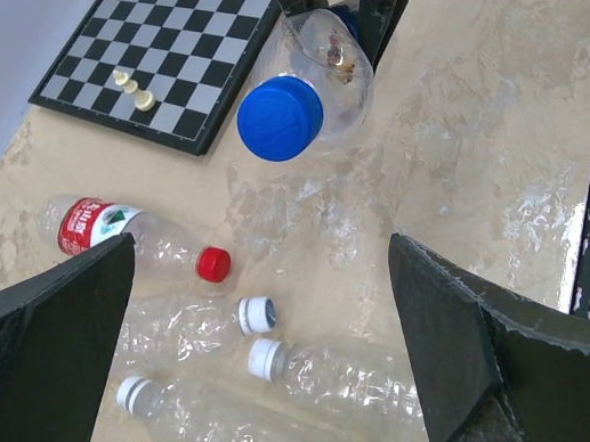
[request] If the bottle at (73, 224) is tapped gently on its right side as the camera sees it, so it shifts a bit, are the blue cap at (281, 114) and the bottle at (73, 224) closer together or further apart afterwards?
[reply] Further apart.
[request] To bring the blue cap at (281, 114) horizontally closer to the bottle at (73, 224), is moving it rightward in the image the wrong way?
[reply] Yes.
[request] If I tell someone to run a cable straight from the camera to one object, which needs less cable, the bottle at (73, 224) or the blue cap at (281, 114)?
[reply] The blue cap.
[request] If y increases upward from the bottom of the image, is the y of the bottle at (73, 224) minus the y of the blue cap at (281, 114) negative or positive?
[reply] Negative.
